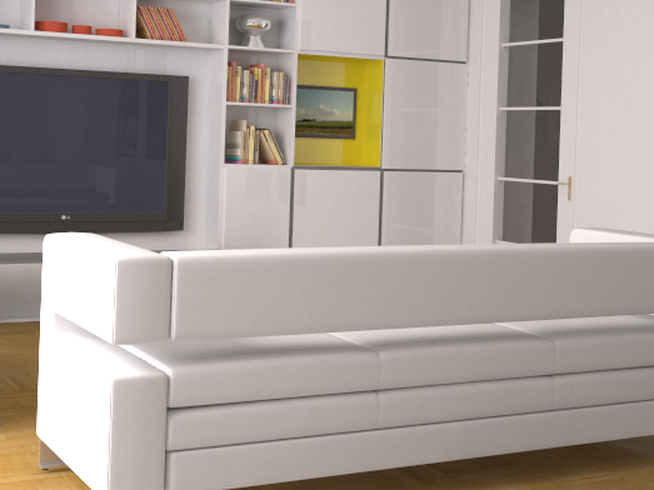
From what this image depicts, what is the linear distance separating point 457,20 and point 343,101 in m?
1.08

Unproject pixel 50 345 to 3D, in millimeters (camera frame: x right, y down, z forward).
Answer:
(-951, 344, 3836)

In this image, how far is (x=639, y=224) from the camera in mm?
6976

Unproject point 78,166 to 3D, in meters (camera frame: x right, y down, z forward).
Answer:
(-1.64, -0.51, 7.26)

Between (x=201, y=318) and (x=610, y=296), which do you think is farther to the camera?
(x=610, y=296)

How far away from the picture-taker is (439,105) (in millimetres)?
8352

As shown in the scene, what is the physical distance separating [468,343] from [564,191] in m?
3.84

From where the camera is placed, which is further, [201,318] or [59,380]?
[59,380]

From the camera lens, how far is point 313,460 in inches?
144

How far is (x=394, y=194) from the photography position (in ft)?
27.0

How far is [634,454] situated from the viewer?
15.0ft

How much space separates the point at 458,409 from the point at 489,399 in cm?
14

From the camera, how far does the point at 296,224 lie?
7.85 meters

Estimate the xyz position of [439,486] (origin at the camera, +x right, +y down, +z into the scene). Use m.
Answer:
(0.40, 0.85, 4.05)

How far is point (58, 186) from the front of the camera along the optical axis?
7208 mm

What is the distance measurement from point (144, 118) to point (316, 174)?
4.26 ft

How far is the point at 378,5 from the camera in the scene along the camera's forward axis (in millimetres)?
8005

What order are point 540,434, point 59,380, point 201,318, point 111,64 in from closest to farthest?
1. point 201,318
2. point 59,380
3. point 540,434
4. point 111,64

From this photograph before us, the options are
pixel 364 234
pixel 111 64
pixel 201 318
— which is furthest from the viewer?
pixel 364 234

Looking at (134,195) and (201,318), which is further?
(134,195)

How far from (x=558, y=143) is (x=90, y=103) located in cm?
402

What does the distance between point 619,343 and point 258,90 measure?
4036mm

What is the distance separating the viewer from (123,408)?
10.9 feet
